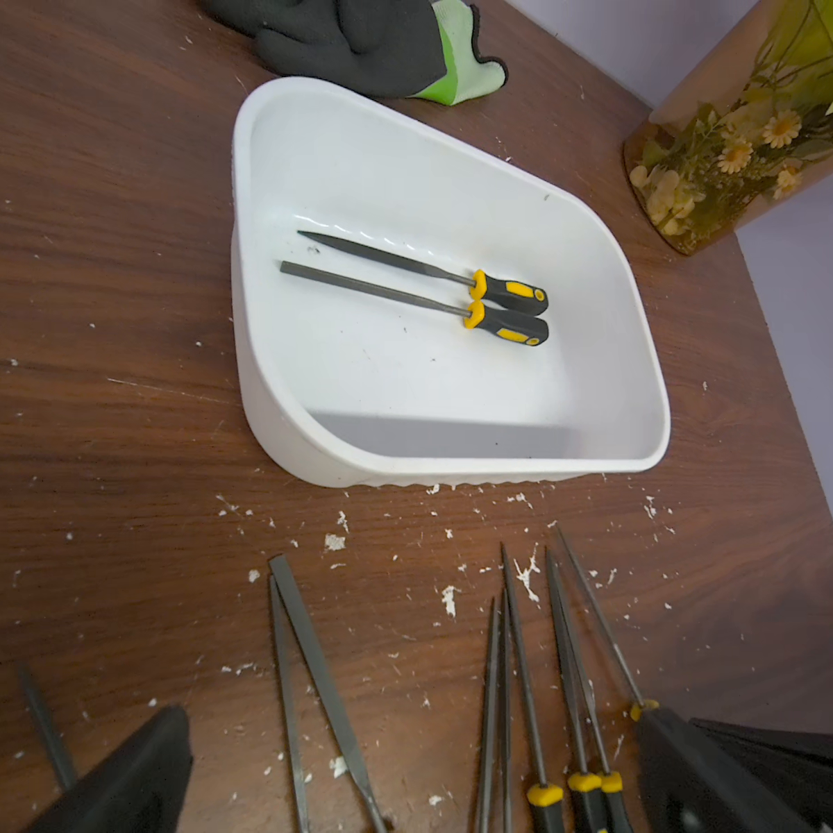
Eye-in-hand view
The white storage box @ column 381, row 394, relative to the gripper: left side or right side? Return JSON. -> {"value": "left"}
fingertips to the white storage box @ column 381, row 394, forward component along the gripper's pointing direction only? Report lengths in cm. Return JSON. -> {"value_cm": 17.5}
